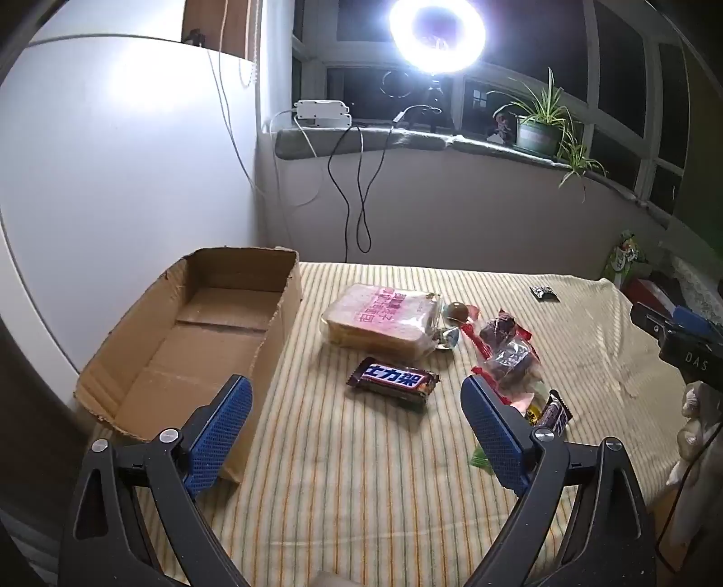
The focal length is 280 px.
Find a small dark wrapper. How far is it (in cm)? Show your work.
Location: (407, 384)
Edges: (389, 396), (397, 366)
Size in the image = √((397 - 389)² + (396 - 366)²) = 31 px
True size ≈ 2.7 cm
Depth = focal length · true size / size in the image = 280 · 2.7 / 31 = 24.4 cm
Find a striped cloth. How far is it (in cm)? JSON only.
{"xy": [360, 488], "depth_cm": 17.3}
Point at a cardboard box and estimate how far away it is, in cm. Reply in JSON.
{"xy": [217, 316], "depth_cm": 31.4}
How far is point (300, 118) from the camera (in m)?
0.61
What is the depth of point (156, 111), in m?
0.23
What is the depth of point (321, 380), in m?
0.26
